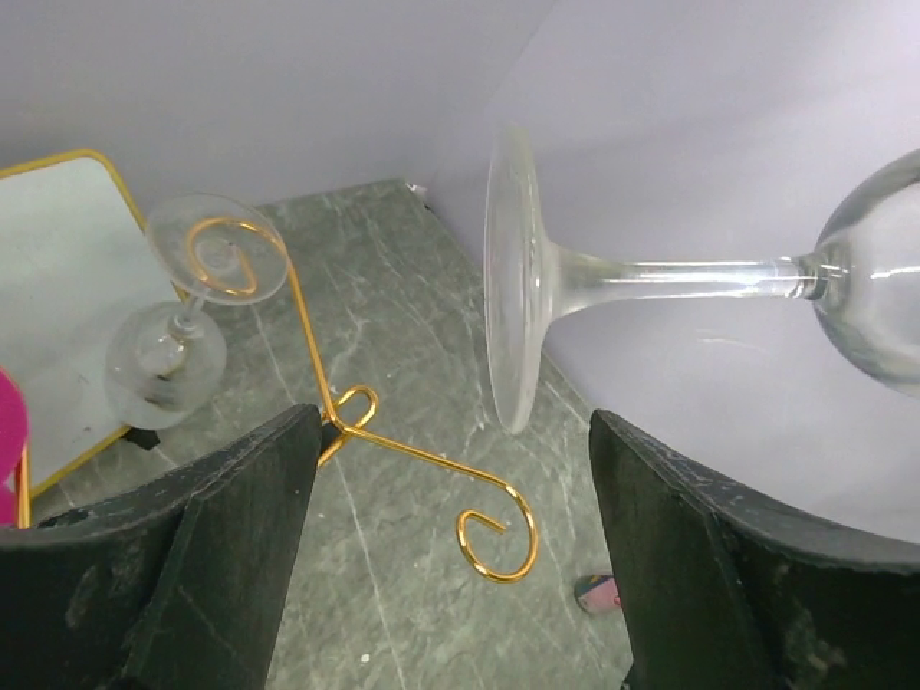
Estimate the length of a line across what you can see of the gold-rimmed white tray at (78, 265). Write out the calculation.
Real span: about 24.3 cm
Edges: (88, 151), (88, 457)
Apparent span = 457 - 151 = 306 px
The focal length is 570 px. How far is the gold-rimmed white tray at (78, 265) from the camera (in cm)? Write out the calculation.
Depth = focal length * real span / apparent span = 570 * 24.3 / 306 = 45.3 cm
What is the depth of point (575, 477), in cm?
74.6
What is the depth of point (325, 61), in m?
0.560
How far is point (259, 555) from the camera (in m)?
0.106
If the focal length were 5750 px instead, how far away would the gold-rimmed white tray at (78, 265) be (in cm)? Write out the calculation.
Depth = focal length * real span / apparent span = 5750 * 24.3 / 306 = 456.6 cm
